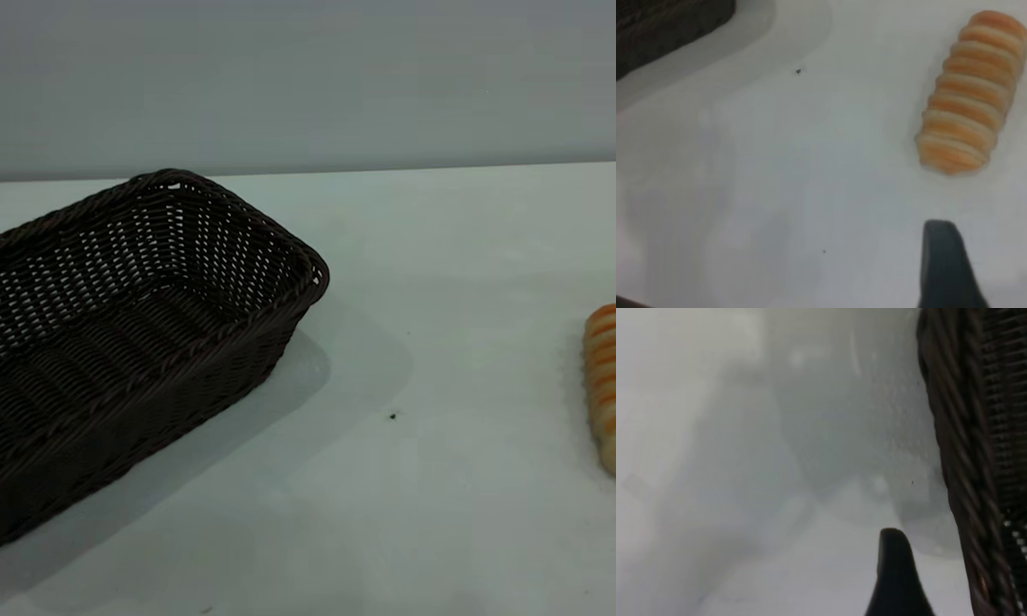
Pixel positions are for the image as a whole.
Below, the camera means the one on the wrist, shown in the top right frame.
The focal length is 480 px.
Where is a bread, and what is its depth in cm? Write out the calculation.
Position in the image: (975, 92)
Endpoints: (941, 173), (1005, 14)
Size in the image = √((1005 − 941)² + (173 − 14)²) = 171 px
Real size ≈ 14.1 cm
Distance = focal length × real size / size in the image = 480 × 14.1 / 171 = 39.6 cm
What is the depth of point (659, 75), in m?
0.494
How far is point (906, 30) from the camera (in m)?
0.456
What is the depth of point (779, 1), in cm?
49.3
